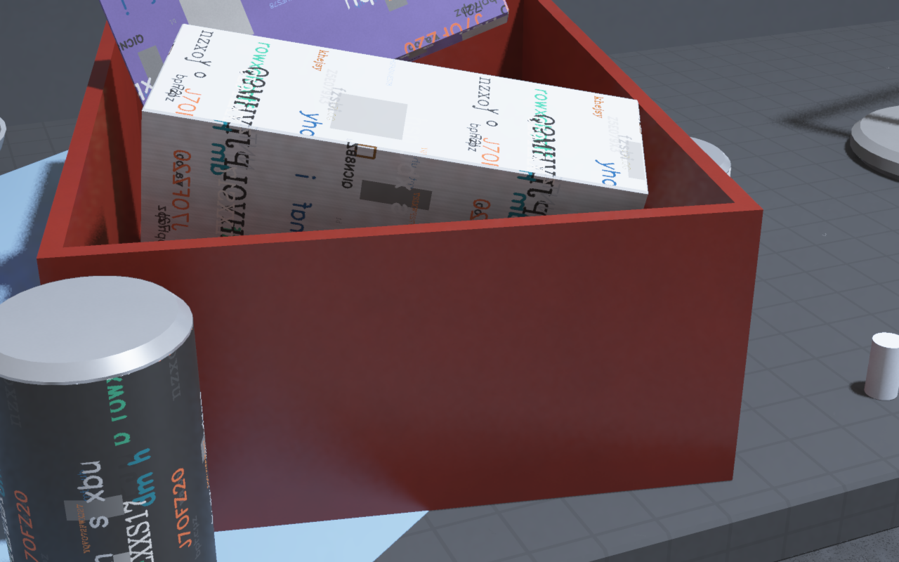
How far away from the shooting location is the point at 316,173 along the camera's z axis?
0.485 meters

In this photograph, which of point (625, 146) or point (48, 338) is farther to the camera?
point (625, 146)

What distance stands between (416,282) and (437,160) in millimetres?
48

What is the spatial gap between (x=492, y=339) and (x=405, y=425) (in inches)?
1.88

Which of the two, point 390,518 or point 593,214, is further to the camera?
point 390,518

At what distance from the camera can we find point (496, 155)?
1.591ft

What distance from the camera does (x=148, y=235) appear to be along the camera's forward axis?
1.668 feet

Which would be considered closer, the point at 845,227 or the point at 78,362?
the point at 78,362

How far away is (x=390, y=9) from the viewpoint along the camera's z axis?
59.0 centimetres

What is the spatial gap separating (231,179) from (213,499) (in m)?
0.122

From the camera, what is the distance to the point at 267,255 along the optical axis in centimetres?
44.9

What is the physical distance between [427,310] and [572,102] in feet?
0.380

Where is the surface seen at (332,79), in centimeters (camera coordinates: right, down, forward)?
(-4.6, -8.0, 50.9)

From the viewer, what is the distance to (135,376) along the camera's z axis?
0.372 metres

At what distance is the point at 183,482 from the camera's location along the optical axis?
40.1 centimetres

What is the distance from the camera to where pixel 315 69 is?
1.682 ft

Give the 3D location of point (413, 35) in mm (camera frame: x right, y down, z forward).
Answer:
(-17, -113, 590)
